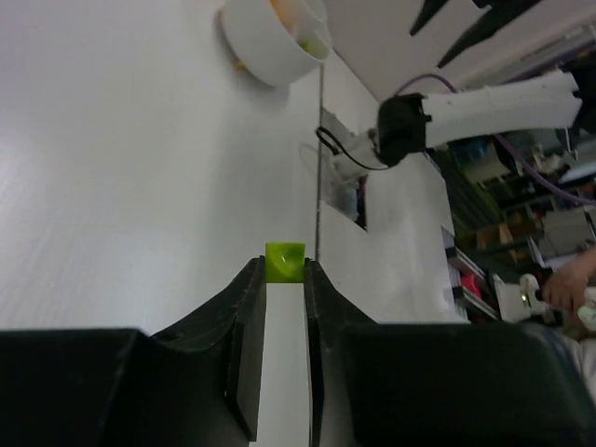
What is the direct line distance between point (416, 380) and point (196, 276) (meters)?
0.343 meters.
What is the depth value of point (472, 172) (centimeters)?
463.4 centimeters.
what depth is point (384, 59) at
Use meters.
0.803 meters.
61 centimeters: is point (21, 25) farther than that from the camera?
No.
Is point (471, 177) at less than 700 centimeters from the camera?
Yes.
